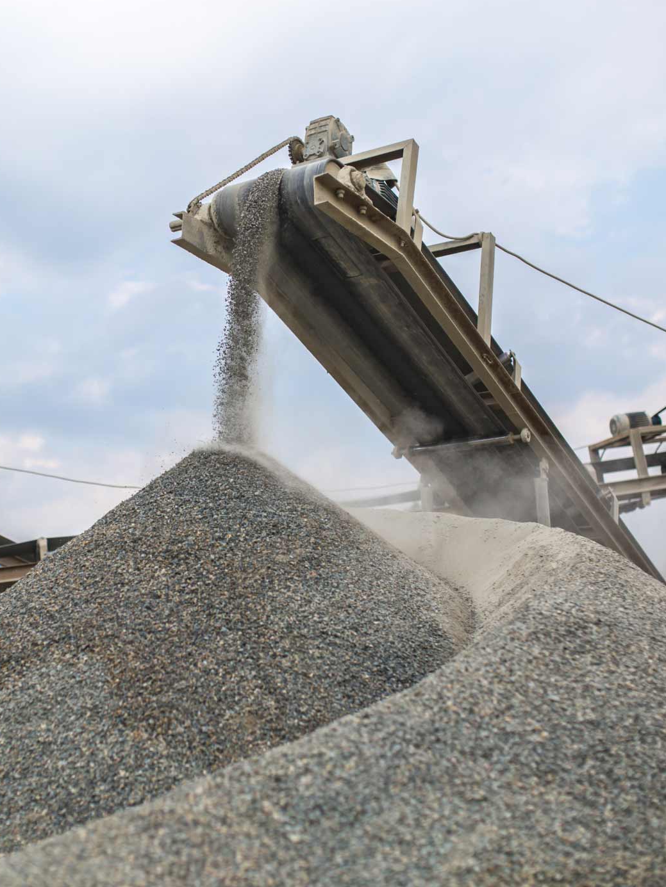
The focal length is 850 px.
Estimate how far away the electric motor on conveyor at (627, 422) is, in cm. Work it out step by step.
Endpoints: (609, 428), (651, 418)
Real size ≈ 40.2 cm
Apparent size = sqrt((651 - 609)^2 + (428 - 418)^2) = 43 px
Distance from the camera = focal length * real size / apparent size = 850 * 40.2 / 43 = 794.7 cm
